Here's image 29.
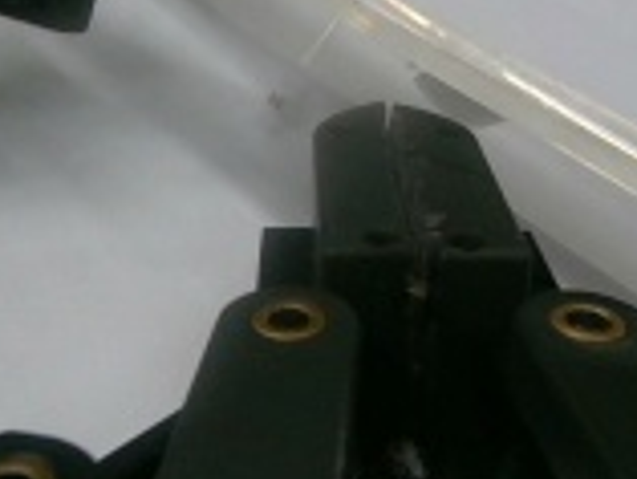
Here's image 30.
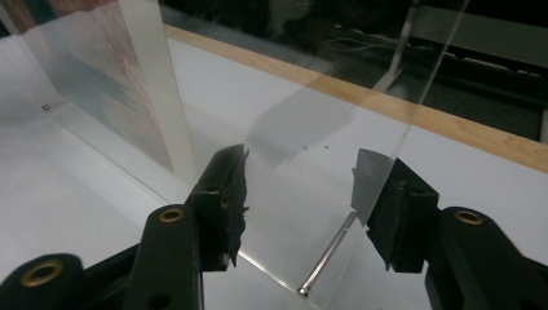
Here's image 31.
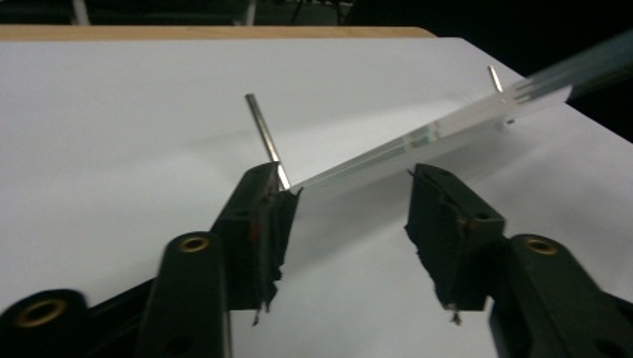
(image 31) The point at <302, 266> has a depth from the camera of 7.0 inches.
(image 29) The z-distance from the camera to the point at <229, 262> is 13.4 inches.
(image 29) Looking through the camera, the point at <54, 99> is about 16.2 inches away.
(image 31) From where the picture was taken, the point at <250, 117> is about 10.2 inches away.
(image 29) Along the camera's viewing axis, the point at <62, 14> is 11.9 inches out.
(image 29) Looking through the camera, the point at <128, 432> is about 11.6 inches away.
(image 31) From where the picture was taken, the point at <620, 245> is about 11.0 inches away.
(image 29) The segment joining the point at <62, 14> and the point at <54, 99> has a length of 4.5 inches.
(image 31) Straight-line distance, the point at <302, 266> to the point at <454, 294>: 4.4 inches.
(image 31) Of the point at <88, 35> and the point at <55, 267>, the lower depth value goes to the point at <55, 267>.
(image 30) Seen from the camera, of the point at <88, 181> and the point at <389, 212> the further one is the point at <88, 181>.
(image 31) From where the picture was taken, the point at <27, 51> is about 9.4 inches away.
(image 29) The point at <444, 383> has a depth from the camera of 3.3 inches.
